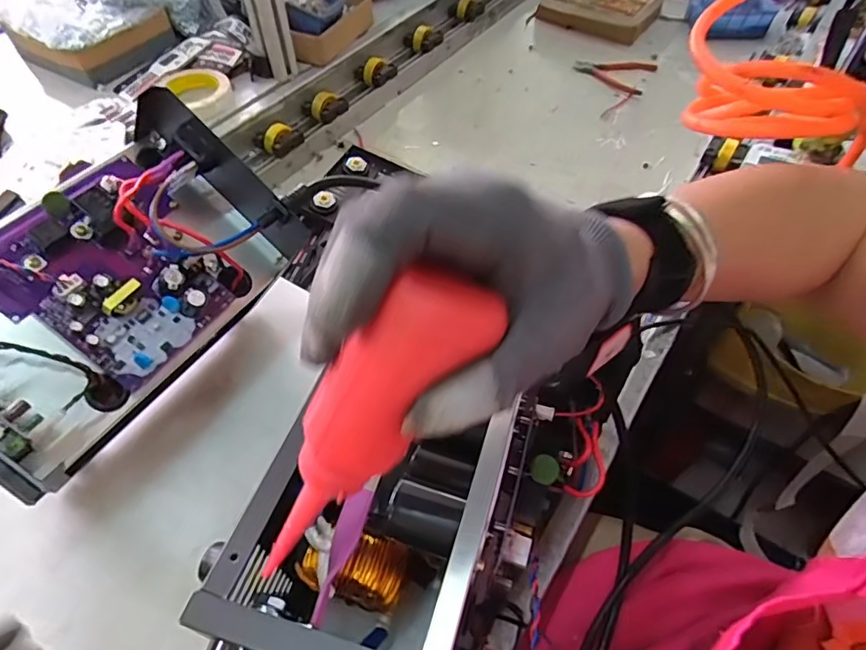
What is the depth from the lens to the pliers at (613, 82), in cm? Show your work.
Opposite edges: (572, 67), (658, 67)
Actual size across the view ≈ 16.0 cm
Apparent size = 658 - 572 = 86 px
Focal length ≈ 540 px
Depth = focal length · actual size / apparent size = 540 · 16.0 / 86 = 100.5 cm
